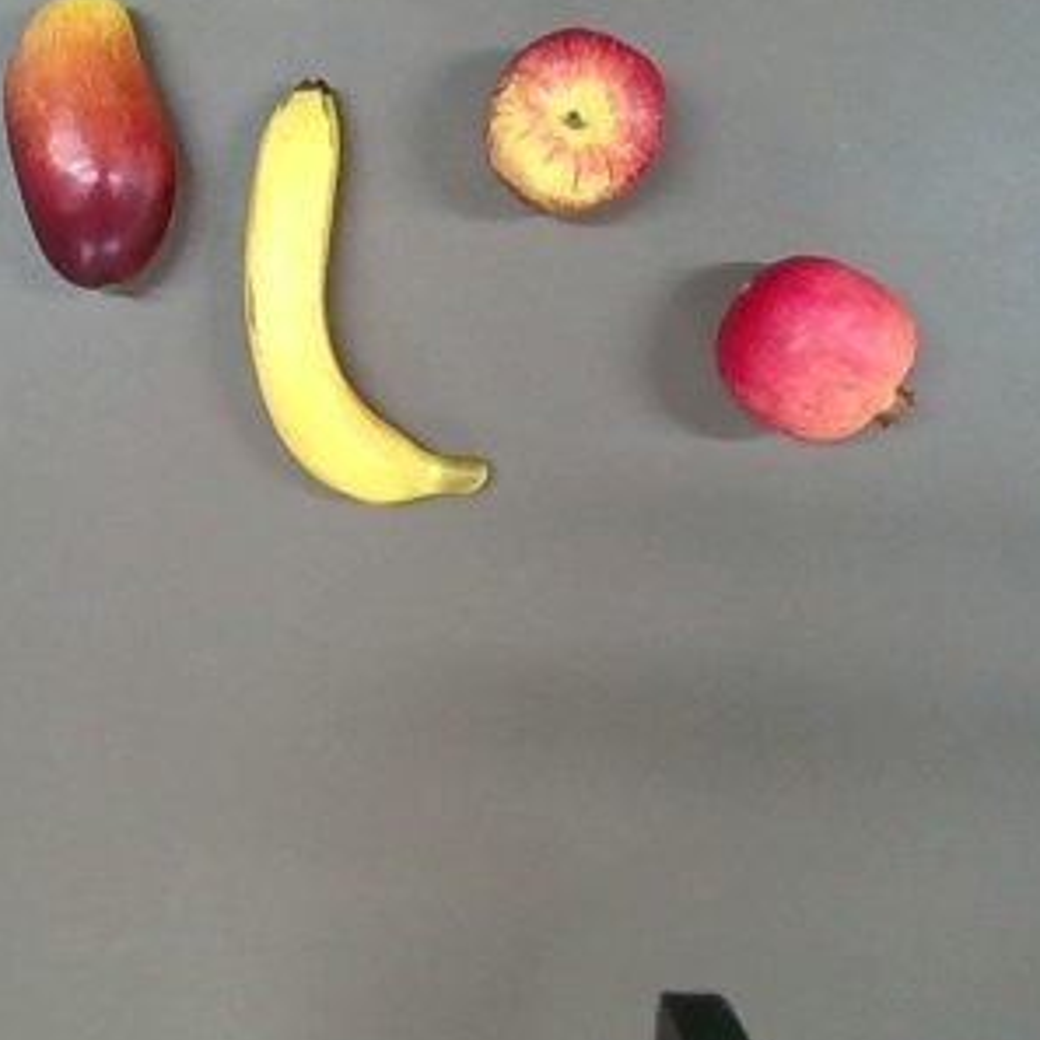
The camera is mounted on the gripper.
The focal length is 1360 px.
After img = np.flipud(img), which side of the apple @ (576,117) is the banana on, left or right? Return JSON.
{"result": "left"}

After swapping the positions of the apple and the banana in an editor, which side of the apple is the banana on, right or left? Return JSON.
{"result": "right"}

Using top-left origin pixel coordinates, which of the apple or the banana has the minimum vertical coordinate? Return JSON.
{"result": "the apple"}

If you rotated this photo by 180 degrees, would the banana be the higher of the two, compared with the apple? Return JSON.
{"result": "yes"}

